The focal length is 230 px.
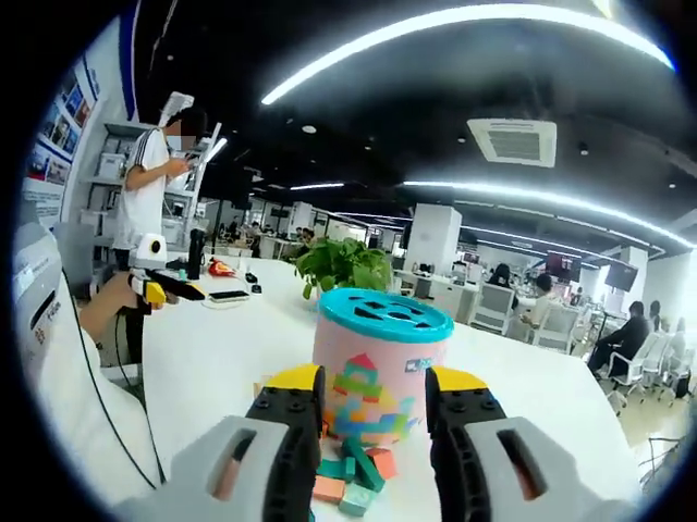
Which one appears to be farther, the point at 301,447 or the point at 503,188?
the point at 503,188

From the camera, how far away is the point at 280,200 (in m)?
6.151

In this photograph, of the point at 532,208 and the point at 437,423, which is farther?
the point at 532,208

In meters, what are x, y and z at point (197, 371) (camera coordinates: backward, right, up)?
(-0.309, -0.321, -0.201)

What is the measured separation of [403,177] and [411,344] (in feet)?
15.188

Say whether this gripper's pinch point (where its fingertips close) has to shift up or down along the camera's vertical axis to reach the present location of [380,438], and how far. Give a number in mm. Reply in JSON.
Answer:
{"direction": "down", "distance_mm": 190}

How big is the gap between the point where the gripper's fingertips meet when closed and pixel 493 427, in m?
0.082

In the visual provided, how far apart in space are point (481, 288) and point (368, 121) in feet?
8.659

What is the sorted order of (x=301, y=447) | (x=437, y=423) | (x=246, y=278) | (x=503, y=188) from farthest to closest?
(x=503, y=188) > (x=246, y=278) > (x=437, y=423) > (x=301, y=447)

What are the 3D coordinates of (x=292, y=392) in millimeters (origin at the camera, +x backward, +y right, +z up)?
(-74, -29, -48)

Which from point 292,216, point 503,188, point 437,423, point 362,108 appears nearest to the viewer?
point 437,423

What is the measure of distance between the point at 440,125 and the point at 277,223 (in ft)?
17.380

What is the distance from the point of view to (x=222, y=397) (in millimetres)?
276

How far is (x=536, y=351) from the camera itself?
0.729 metres

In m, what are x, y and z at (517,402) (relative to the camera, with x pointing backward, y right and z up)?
(-0.381, 0.357, -0.326)

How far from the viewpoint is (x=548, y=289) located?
1.862 m

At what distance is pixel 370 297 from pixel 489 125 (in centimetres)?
236.6

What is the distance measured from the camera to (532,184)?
9.524 feet

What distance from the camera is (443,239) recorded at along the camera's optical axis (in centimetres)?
546.8

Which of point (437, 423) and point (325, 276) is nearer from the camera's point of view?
point (437, 423)

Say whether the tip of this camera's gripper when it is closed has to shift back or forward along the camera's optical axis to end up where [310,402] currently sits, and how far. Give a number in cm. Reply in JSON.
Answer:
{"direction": "back", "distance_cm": 5.8}

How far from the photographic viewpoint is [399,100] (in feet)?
6.881

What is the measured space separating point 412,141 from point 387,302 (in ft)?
10.699

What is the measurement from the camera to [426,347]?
0.815ft

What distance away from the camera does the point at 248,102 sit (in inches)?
92.00

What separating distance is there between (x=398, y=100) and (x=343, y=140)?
58.70 inches

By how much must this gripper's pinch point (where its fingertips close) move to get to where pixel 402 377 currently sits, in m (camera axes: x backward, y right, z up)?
(-0.118, 0.030, -0.078)
